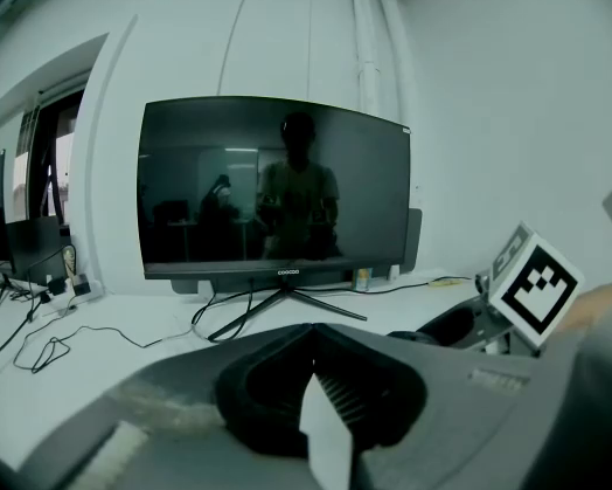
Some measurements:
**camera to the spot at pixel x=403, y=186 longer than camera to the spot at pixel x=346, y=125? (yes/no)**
yes

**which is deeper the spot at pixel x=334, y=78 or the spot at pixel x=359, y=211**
the spot at pixel x=334, y=78

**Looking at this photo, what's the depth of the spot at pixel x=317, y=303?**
0.417 m

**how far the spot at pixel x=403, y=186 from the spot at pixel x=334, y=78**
0.502 m

